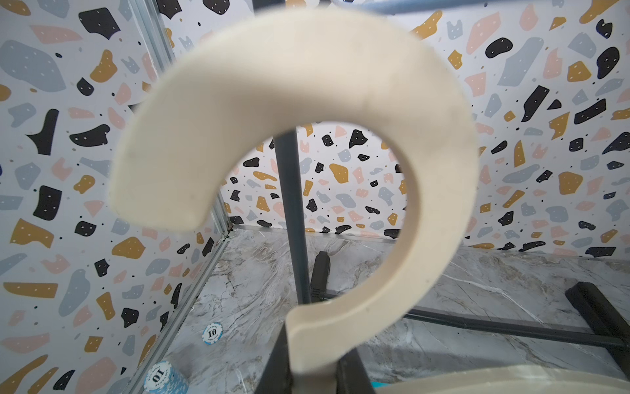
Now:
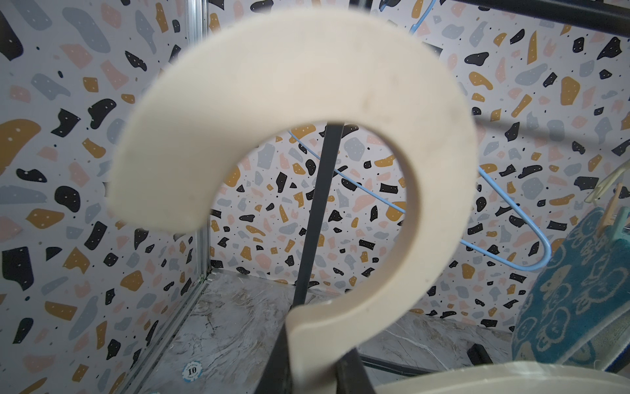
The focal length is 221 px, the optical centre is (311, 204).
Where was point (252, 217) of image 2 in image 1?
[256, 160]
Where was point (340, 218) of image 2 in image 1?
[364, 139]
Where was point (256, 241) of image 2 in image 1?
[269, 189]
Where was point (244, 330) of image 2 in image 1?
[266, 286]
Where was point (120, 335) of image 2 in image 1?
[134, 302]
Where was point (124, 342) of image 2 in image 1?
[142, 309]
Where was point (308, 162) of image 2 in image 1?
hidden
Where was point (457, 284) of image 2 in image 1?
[549, 204]
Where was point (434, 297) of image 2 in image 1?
[510, 226]
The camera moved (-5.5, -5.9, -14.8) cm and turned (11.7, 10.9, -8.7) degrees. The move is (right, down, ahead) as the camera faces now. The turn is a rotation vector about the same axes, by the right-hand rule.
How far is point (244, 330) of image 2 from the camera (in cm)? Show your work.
Match in image 1: (266, 286)
Lens distortion: small, but non-square pixels can throw off triangulation
Depth by eye ≈ 60.1 cm
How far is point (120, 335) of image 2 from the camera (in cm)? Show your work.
Match in image 1: (134, 302)
Lens distortion: small, but non-square pixels can throw off triangulation
Depth by eye ≈ 49.0 cm
